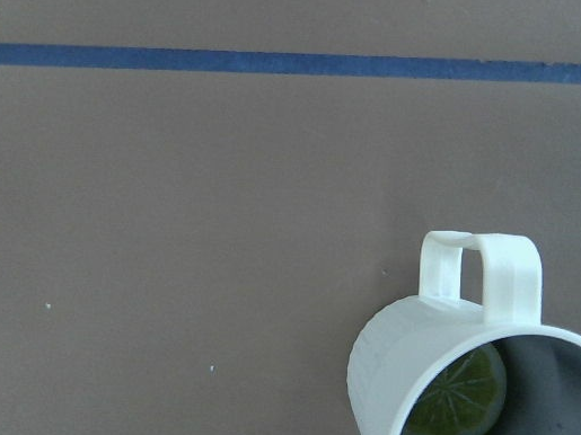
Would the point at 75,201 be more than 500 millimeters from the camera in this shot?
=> Nope
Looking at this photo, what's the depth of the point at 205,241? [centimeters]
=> Maybe 24.2 centimeters.
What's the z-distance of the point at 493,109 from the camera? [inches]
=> 9.7 inches from the camera.
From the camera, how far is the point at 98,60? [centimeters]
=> 24.2 centimeters, roughly.
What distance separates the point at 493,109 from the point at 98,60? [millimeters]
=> Straight line: 185 millimeters.
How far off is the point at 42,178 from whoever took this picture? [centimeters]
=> Its depth is about 24.0 centimeters.
